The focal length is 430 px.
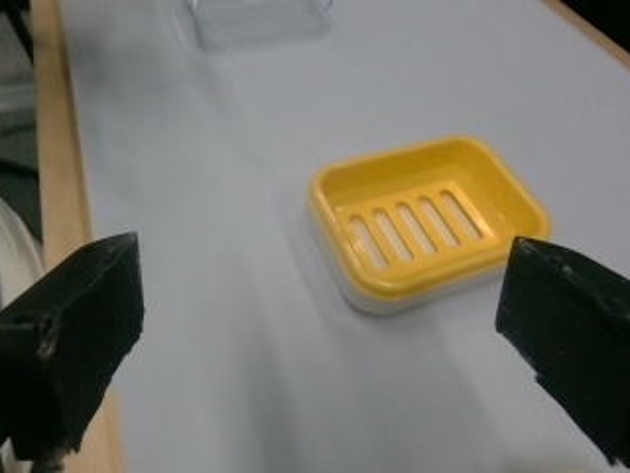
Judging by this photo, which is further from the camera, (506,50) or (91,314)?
(506,50)

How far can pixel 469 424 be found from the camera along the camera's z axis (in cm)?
22.6

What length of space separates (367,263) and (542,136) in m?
0.210

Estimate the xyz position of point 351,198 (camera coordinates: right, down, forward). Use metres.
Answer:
(0.023, -0.025, 0.278)

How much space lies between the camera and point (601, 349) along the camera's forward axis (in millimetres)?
69

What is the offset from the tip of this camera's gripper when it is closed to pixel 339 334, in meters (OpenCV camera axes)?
(0.015, 0.048, 0.130)

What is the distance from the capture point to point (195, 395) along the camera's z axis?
0.212 meters

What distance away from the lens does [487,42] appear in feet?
1.428

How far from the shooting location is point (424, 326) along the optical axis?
0.830 feet

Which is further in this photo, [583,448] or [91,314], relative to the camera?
[583,448]

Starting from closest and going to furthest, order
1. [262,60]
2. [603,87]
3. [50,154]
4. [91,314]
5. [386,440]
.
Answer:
[91,314] < [386,440] < [50,154] < [262,60] < [603,87]

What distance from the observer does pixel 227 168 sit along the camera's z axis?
0.298 m

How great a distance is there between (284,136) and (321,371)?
177 millimetres

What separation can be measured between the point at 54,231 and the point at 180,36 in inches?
8.71

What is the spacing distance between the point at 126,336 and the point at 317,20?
1.358 feet

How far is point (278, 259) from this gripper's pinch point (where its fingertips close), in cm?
15.3

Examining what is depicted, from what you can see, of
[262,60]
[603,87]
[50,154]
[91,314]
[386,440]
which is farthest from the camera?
[603,87]

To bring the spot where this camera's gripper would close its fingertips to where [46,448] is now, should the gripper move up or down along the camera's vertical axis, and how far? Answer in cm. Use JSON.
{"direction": "down", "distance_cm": 2.4}

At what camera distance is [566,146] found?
0.360m

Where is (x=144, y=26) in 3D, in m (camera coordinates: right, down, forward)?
(-0.156, -0.193, 0.379)

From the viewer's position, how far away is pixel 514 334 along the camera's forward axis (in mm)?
87

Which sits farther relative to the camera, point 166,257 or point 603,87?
point 603,87

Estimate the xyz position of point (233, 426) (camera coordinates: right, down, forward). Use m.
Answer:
(-0.040, 0.093, 0.207)

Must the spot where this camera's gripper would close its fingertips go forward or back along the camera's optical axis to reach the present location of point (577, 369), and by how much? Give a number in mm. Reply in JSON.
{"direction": "back", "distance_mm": 39}

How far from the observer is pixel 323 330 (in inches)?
9.55

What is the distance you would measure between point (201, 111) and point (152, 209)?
100 millimetres
